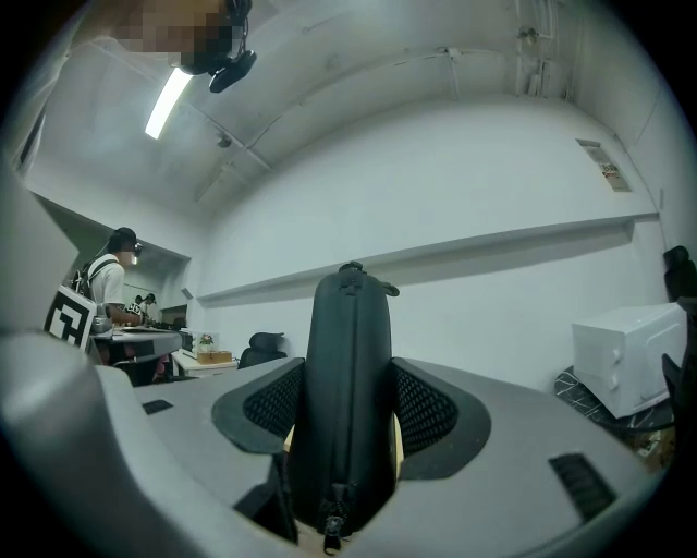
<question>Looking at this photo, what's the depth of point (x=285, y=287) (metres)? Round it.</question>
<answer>1.4 meters.</answer>
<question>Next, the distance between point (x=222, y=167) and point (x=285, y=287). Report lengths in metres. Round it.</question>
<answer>2.1 meters.</answer>
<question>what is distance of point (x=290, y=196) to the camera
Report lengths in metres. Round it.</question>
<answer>1.5 meters.</answer>
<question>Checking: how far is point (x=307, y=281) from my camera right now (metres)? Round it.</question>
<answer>1.3 meters.</answer>
